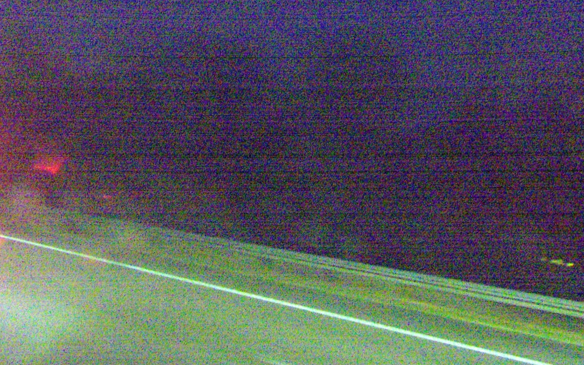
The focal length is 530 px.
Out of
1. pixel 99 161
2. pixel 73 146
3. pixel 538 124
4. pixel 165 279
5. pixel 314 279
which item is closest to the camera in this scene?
pixel 165 279

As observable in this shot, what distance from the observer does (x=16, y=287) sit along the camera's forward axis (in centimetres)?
736

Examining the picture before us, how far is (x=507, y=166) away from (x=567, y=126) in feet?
6.79

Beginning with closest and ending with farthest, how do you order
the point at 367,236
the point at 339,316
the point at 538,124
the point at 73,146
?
the point at 339,316 < the point at 538,124 < the point at 367,236 < the point at 73,146

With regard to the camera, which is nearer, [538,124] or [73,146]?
[538,124]

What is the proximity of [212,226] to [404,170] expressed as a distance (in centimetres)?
835

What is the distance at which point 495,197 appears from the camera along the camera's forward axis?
19258mm

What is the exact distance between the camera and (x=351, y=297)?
1233cm

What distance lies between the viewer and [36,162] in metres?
27.8

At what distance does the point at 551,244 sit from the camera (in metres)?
17.1

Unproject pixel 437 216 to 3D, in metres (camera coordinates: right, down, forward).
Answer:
(6.05, 1.37, 22.77)

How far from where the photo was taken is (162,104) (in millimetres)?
24908

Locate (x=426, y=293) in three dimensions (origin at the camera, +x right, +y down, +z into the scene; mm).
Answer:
(3417, 2740, 13833)

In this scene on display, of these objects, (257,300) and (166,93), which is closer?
(257,300)

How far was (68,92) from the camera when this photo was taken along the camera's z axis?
29.3 meters

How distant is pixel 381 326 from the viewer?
906 centimetres

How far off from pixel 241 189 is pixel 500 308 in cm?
1132

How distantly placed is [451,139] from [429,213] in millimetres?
2754

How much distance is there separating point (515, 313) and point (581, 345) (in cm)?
274

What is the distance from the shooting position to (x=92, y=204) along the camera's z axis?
25.3 metres

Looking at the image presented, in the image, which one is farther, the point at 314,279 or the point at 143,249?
the point at 143,249

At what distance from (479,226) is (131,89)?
700 inches

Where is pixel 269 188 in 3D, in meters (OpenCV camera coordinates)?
(-0.99, 0.27, 23.40)
